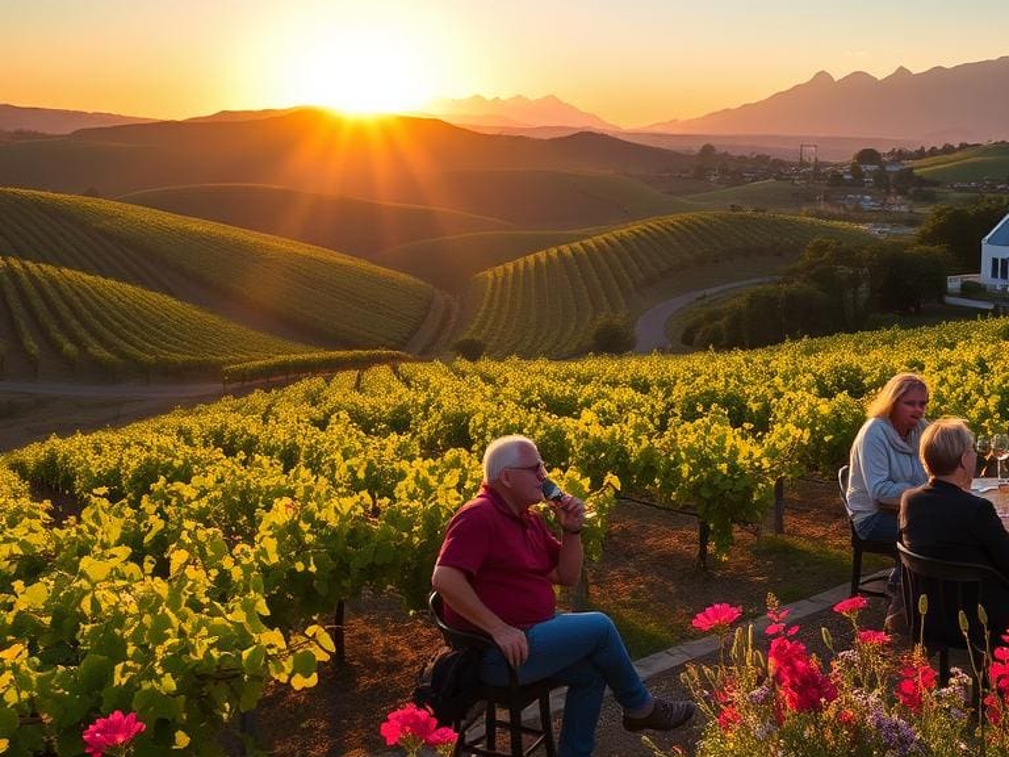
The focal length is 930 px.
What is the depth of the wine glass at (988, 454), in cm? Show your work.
Opposite edges: (985, 437), (985, 475)
Actual size ≈ 24.4 cm
Size in the image = 475 - 437 = 38 px
Distance = focal length · actual size / size in the image = 930 · 24.4 / 38 = 597.2 cm
